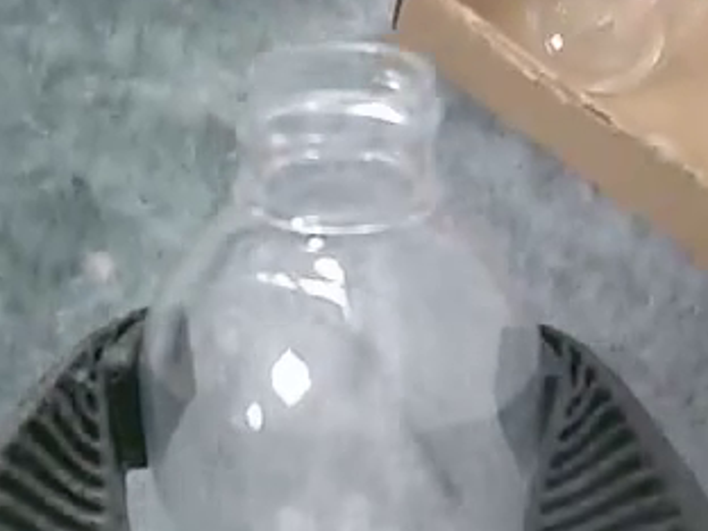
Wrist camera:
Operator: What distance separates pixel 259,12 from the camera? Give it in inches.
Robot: Roughly 11.2 inches from the viewpoint.
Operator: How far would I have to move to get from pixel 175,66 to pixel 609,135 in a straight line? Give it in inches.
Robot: I get 4.7 inches.
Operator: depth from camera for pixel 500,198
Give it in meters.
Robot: 0.280 meters.
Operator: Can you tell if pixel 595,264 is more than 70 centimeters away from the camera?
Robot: no
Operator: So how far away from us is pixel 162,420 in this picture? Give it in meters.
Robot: It's roughly 0.118 meters from the lens.
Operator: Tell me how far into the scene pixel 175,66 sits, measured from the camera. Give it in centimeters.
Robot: It's 27.9 centimeters away.
